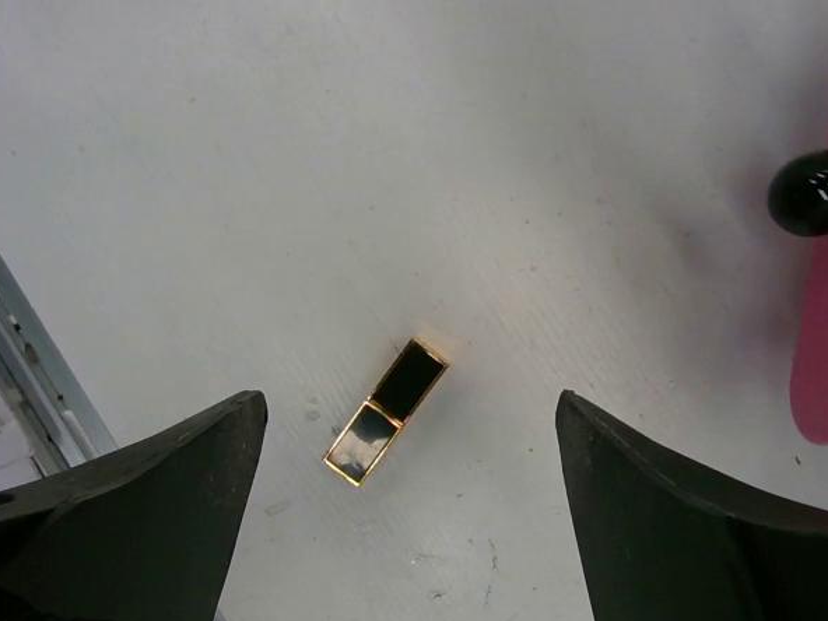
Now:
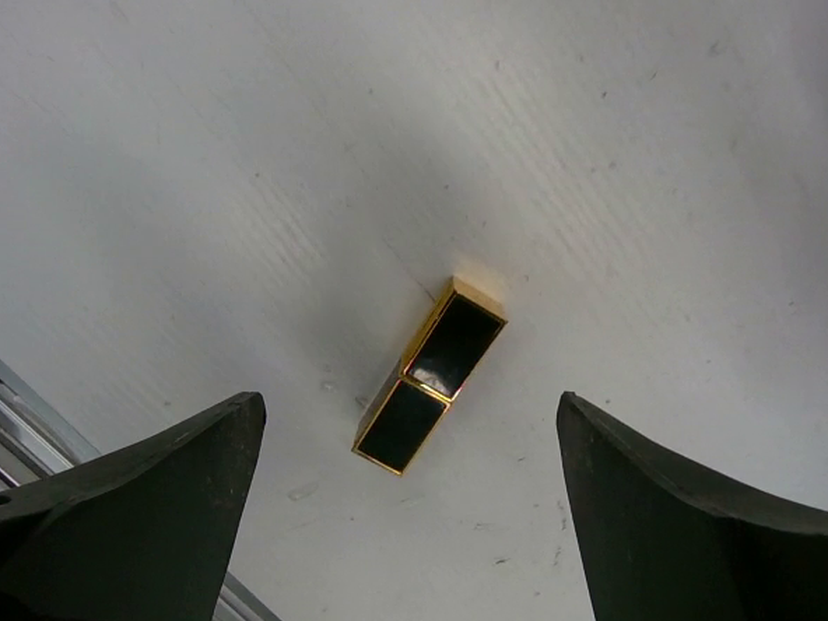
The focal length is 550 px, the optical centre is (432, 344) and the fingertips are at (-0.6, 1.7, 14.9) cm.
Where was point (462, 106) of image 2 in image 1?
[431, 223]
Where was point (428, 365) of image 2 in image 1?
[388, 393]
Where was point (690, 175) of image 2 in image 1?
[588, 279]
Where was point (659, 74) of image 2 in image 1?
[564, 212]
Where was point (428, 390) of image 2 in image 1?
[385, 414]
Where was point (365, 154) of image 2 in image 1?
[363, 248]
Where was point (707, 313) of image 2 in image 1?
[606, 383]
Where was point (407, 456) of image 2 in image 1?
[365, 469]
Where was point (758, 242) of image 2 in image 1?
[641, 331]
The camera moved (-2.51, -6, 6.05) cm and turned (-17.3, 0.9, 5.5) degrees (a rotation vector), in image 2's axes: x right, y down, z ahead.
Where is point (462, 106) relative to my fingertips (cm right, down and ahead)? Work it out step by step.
Match in image 1: (431, 223)
Lens distortion: small
With the camera's turn undone = (431, 223) rotated by (17.3, -0.9, -5.5) degrees = (400, 32)
Disparity in y = 32 - 106 = -74 px
Pixels from centre = 32 - 344 = -312 px
Depth = (focal length * move down - pixels from centre * move ahead) / disparity = (550 * (-6) - (-312) * 6.05) / (-74) = (-3300 - (-1887.6)) / (-74) = -1412.4 / (-74) = 19.1 cm
Right of the camera = (x - centre x) * depth / focal length = (462 - 432) * 19.1 / 550 = 1.0 cm
Down from the camera = (y - centre y) * depth / focal length = (106 - 344) * 19.1 / 550 = -8.3 cm
Offset = (right, down, depth) - fingertips = (1.0, -8.3, 19.1) - (-0.6, 1.7, 14.9) = (1.6, -10.0, 4.2) cm
Would closing now pinch that exact spot? no
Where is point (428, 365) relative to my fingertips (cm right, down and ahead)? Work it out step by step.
Match in image 1: (388, 393)
Lens distortion: small
With the camera's turn undone = (388, 393) rotated by (17.3, -0.9, -5.5) degrees = (375, 230)
Disparity in y = 230 - 365 = -135 px
Pixels from centre = 230 - 344 = -114 px
Depth = (focal length * move down - pixels from centre * move ahead) / disparity = (550 * (-6) - (-114) * 6.05) / (-135) = (-3300 - (-689.7)) / (-135) = -2610.3 / (-135) = 19.3 cm
Right of the camera = (x - centre x) * depth / focal length = (428 - 432) * 19.3 / 550 = -0.1 cm
Down from the camera = (y - centre y) * depth / focal length = (365 - 344) * 19.3 / 550 = 0.7 cm
Offset = (right, down, depth) - fingertips = (-0.1, 0.7, 19.3) - (-0.6, 1.7, 14.9) = (0.5, -1.0, 4.4) cm
Would closing now pinch that exact spot? no
